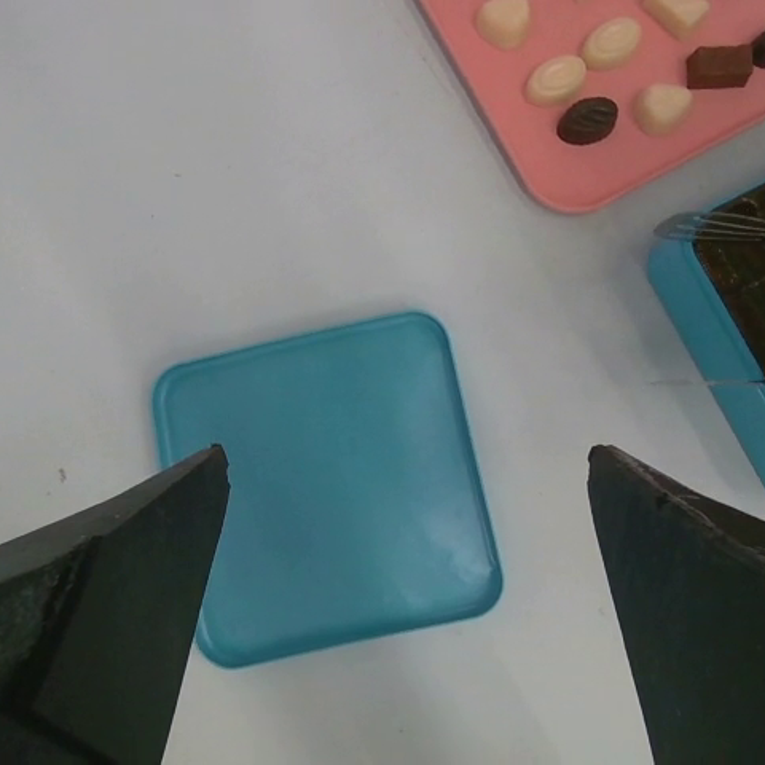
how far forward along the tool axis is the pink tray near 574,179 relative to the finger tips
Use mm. 261
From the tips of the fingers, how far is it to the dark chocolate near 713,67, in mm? 358
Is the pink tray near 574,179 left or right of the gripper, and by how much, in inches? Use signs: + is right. +4.1
